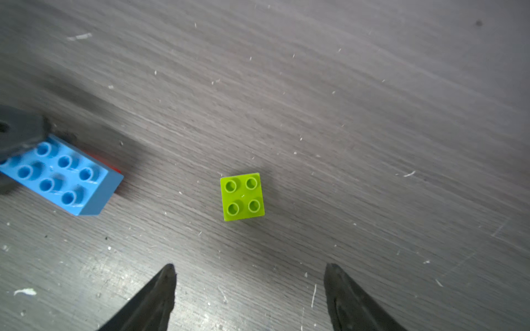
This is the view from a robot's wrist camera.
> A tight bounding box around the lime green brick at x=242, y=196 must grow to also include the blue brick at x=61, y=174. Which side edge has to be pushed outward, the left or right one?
left
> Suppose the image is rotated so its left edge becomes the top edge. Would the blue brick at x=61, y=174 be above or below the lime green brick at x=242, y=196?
above
